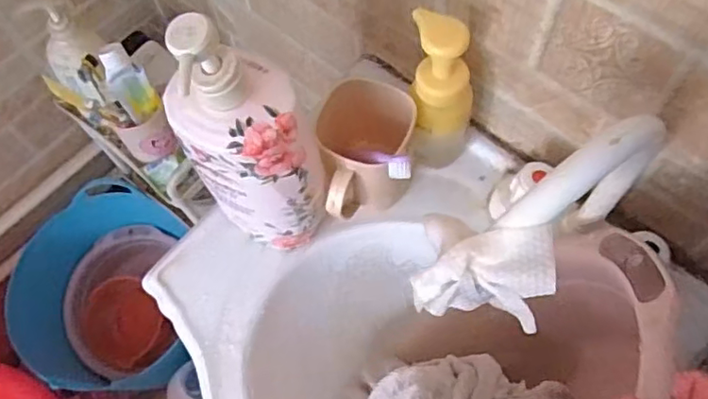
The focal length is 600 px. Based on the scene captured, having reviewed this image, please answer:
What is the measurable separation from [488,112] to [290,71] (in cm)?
35.5

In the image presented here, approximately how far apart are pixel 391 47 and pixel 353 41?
59 millimetres

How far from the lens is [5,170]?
105.0 centimetres

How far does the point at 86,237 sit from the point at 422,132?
918mm

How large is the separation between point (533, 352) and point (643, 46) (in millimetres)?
290

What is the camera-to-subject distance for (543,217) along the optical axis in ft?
1.02

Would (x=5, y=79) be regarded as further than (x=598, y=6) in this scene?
Yes

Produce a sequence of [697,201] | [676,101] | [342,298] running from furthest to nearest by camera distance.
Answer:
[342,298], [697,201], [676,101]

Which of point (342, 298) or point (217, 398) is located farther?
point (342, 298)

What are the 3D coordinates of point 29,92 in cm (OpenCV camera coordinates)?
(-53.7, -17.7, 99.3)

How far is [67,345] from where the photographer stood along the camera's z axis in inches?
46.87

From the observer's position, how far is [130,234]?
4.074 feet

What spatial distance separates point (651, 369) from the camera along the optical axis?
33.4 centimetres

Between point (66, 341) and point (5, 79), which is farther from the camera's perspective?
point (66, 341)

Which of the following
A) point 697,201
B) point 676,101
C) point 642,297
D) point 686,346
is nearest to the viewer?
point 642,297

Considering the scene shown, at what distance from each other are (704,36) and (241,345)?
438 millimetres

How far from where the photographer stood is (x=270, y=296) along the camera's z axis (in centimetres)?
57.7

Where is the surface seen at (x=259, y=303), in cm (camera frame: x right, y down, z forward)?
(-9.1, 10.0, 57.4)

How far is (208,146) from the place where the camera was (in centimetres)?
40.6

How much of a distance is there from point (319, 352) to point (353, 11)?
0.35 metres

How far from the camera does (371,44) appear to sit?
2.159 ft

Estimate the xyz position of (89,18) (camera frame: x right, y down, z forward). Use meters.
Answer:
(-0.428, -0.292, 0.968)

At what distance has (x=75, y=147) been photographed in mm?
1116
